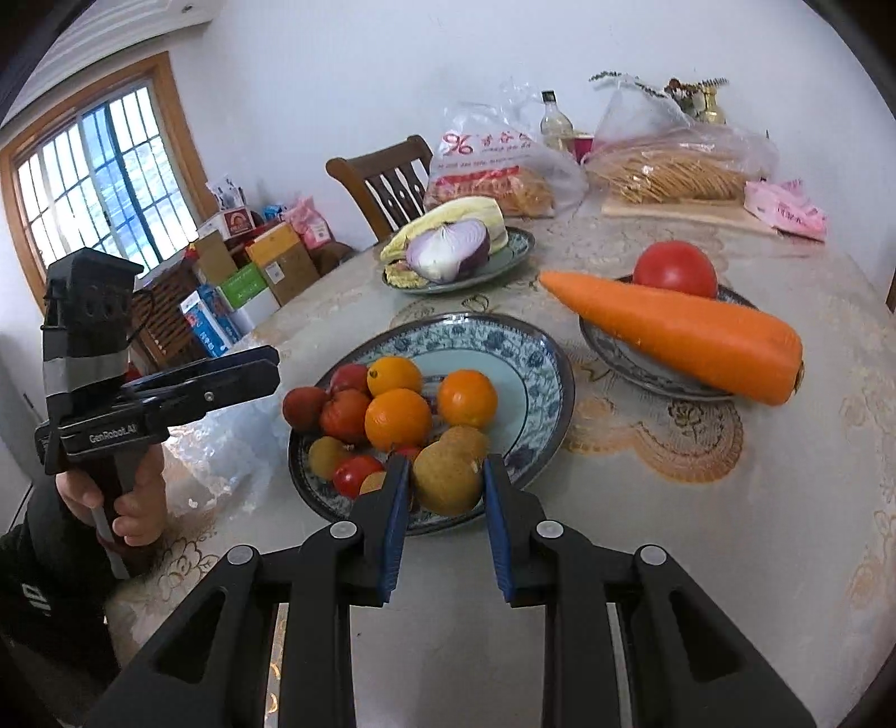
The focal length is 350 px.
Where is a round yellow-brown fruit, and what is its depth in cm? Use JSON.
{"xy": [448, 476], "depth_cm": 11.0}
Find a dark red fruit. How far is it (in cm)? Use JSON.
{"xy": [305, 405], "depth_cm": 18.5}
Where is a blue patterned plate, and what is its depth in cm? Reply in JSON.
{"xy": [537, 358], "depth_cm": 20.8}
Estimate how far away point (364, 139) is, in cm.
119.4
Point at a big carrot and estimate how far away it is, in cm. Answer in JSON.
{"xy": [672, 331], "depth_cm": 14.5}
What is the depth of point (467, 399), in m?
0.165
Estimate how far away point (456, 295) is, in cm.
33.0
